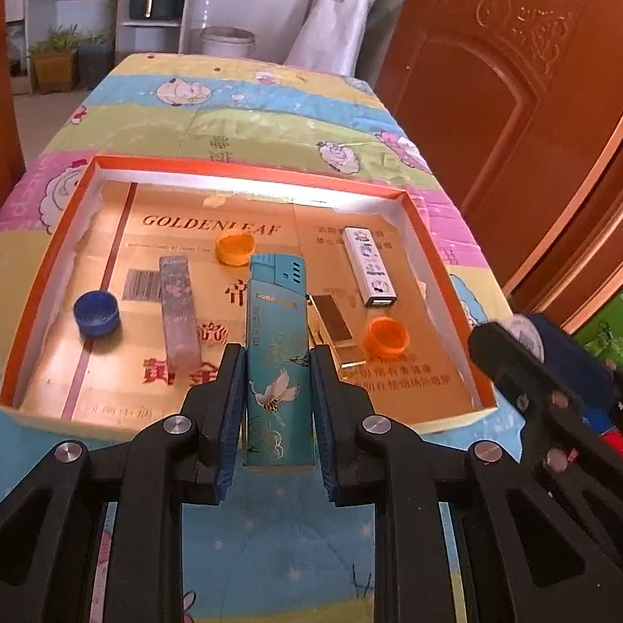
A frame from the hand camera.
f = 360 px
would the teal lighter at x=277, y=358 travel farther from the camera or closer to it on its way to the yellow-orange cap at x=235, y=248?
Farther.
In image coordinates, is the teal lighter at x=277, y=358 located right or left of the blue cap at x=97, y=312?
Right.
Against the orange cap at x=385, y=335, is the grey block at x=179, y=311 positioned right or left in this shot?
Left.
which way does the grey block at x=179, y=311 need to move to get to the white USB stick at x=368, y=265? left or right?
Right.
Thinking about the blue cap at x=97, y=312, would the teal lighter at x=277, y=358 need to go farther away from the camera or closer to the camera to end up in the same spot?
Farther.
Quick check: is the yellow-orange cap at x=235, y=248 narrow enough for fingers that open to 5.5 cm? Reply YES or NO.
YES.
